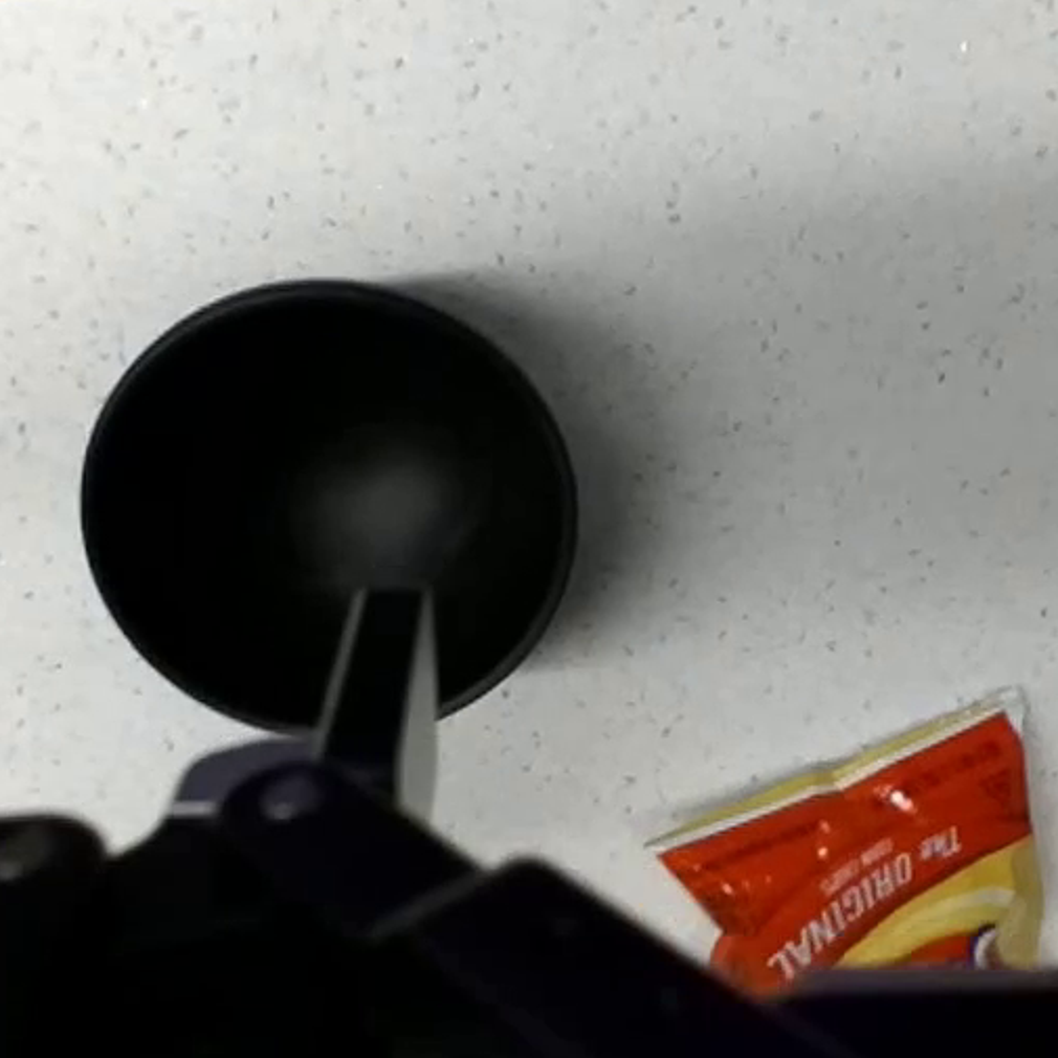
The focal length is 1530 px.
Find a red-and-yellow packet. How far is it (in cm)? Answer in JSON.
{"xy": [864, 864], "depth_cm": 44.8}
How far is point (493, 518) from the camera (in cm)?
42.4
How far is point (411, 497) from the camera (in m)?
0.43
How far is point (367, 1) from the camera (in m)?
0.40
